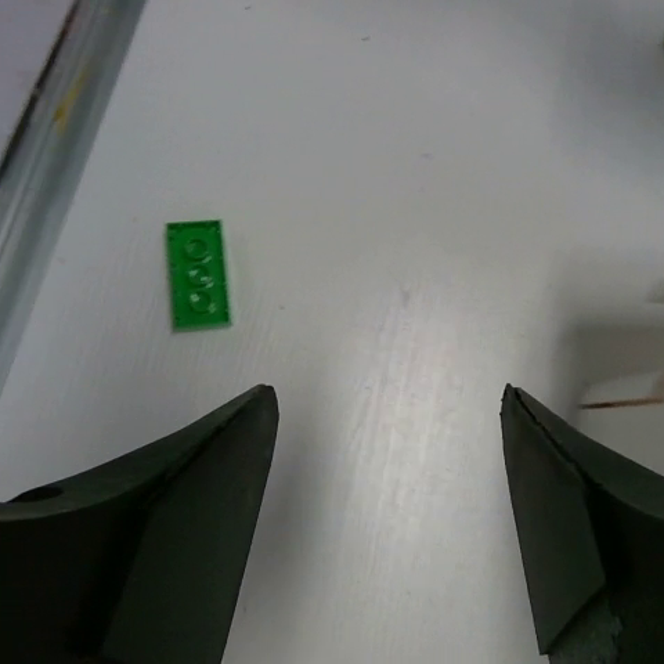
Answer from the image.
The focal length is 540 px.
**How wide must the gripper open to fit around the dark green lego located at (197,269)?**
About 3.0 cm.

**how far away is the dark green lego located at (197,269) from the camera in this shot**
About 31.8 cm.

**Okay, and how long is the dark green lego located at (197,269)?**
About 6.4 cm.

